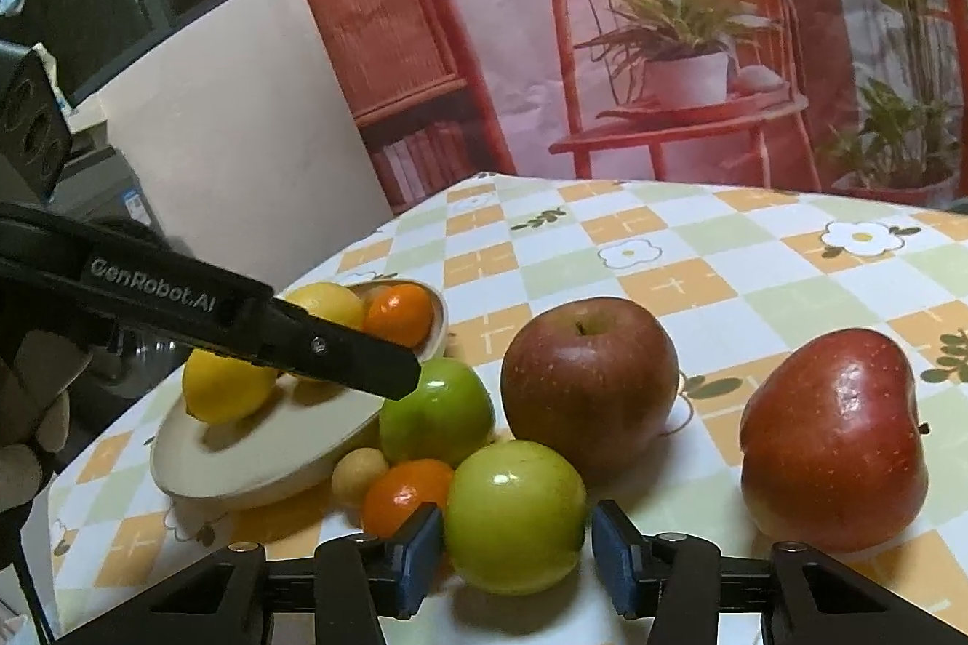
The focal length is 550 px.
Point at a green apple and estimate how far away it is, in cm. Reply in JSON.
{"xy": [515, 515], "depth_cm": 12.8}
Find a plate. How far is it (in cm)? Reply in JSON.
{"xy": [260, 459], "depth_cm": 26.7}
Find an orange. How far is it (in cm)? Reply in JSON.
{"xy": [418, 482], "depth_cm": 18.3}
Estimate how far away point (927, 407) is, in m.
0.171
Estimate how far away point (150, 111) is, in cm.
93.8
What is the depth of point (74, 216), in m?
0.796
